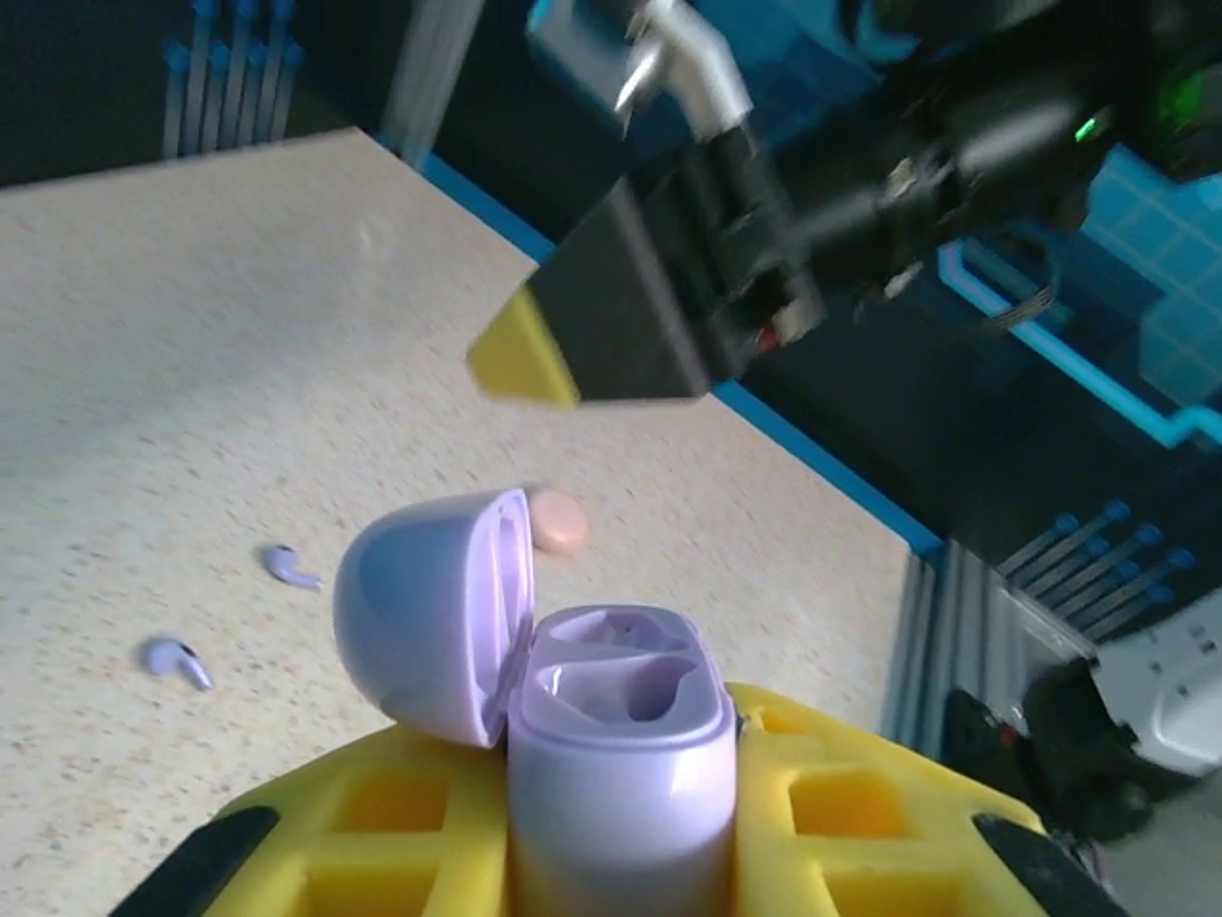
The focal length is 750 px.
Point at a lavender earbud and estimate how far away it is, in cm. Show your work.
Location: (167, 654)
Edge pixels: (143, 649), (206, 671)
Apparent size = √((206 - 143)² + (671 - 649)²) = 67 px
Real size ≈ 2.9 cm
Distance = focal length × real size / apparent size = 750 × 2.9 / 67 = 32.5 cm
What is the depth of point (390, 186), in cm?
72.3
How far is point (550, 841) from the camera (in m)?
0.064
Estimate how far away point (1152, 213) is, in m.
0.580
